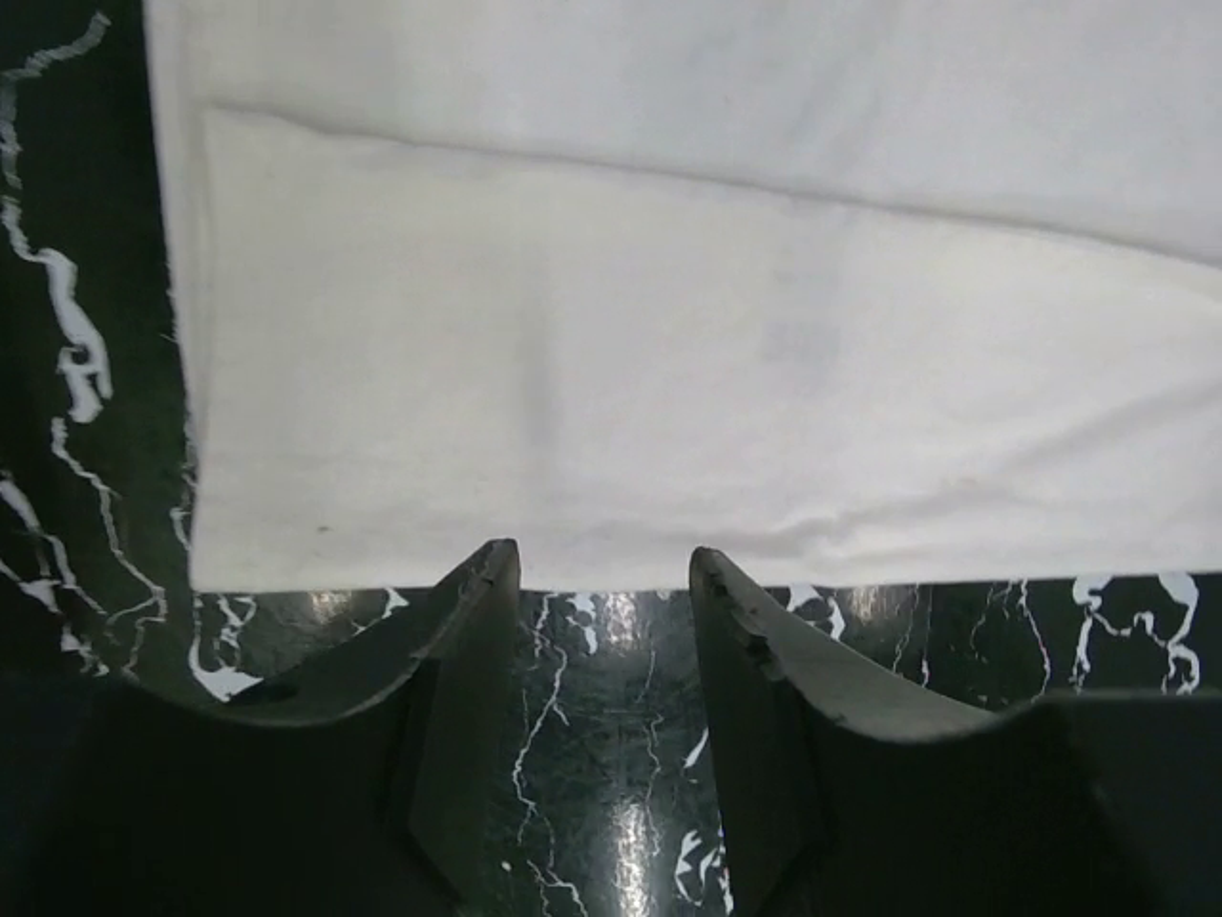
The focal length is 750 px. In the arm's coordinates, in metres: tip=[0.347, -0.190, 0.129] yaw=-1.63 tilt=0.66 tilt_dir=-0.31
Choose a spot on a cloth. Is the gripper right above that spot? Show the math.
Cloth: pixel (833, 295)
Going straight down, the gripper lands at: (545, 446)
Gap right in the image ≈ 0.101 m
Gap up in the image ≈ 0.052 m
Image right, in the arm's axes = (cos(yaw), sin(yaw)) = (cos(-1.63), sin(-1.63)) = (-0.059, -0.998)
Image up, in the arm's axes = (-sin(yaw), cos(yaw)) = (0.998, -0.059)
Move = gap right × image right + gap up × image up = 0.101 × (-0.059, -0.998) + 0.052 × (0.998, -0.059) = (0.046, -0.104) m
New position = tip + move = (0.347, -0.190) + (0.046, -0.104) = (0.393, -0.294) m
Length of the move = √(0.046² + (-0.104)²) = 0.114 m
Lined up (within 0.02 m)? 0.114 ≥ 0.02, so no
